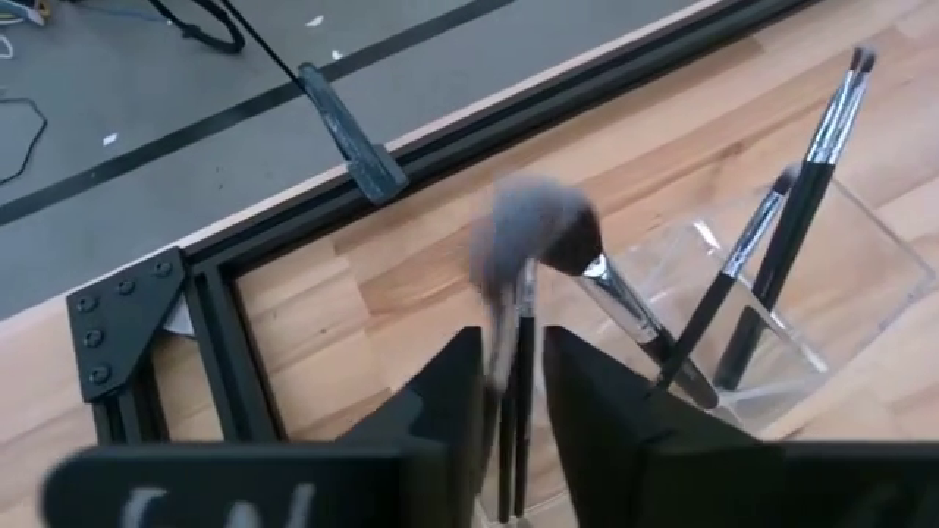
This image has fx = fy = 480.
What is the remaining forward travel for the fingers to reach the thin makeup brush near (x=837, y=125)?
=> That'd be 8.4 cm.
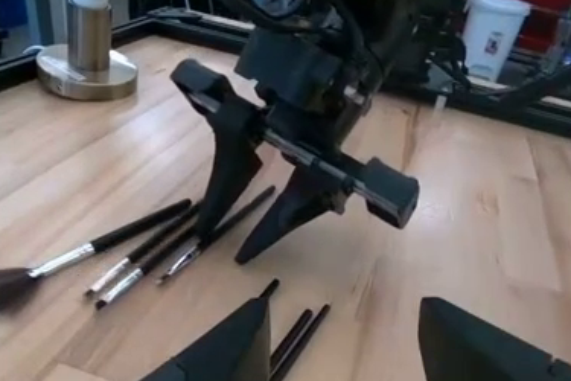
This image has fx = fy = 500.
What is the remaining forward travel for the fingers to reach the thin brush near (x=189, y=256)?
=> That'd be 19.6 cm.
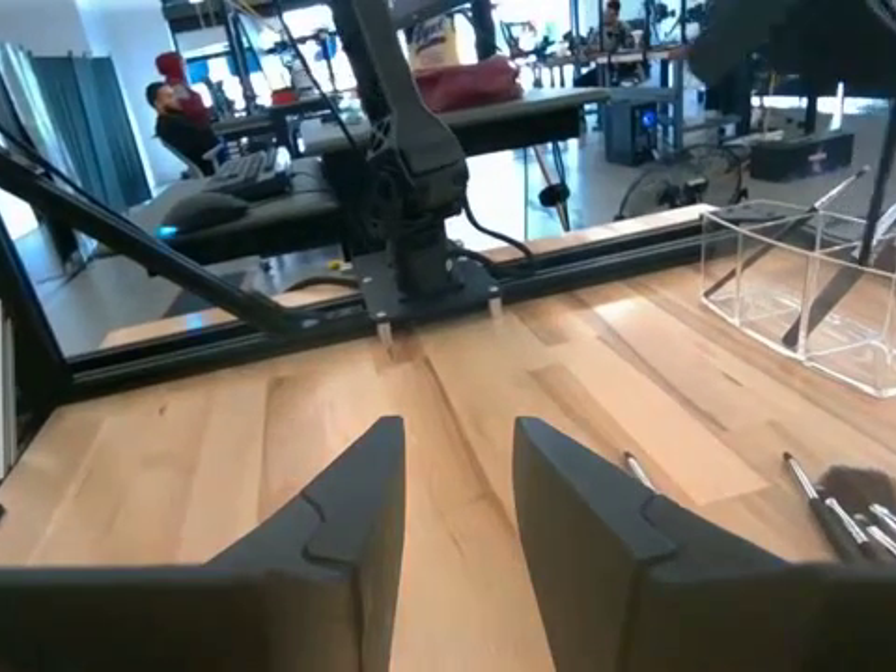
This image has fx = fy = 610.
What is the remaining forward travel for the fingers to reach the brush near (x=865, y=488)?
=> That'd be 15.5 cm.
